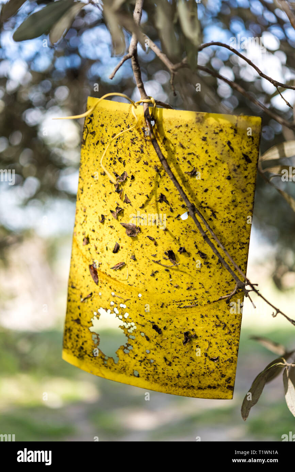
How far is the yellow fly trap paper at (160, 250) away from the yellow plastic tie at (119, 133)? 9.5 cm
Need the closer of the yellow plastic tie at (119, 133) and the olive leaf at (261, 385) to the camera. The yellow plastic tie
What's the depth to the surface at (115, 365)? 39.1 cm
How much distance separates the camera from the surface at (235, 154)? 34.7 cm
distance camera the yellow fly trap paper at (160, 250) 36.3 cm
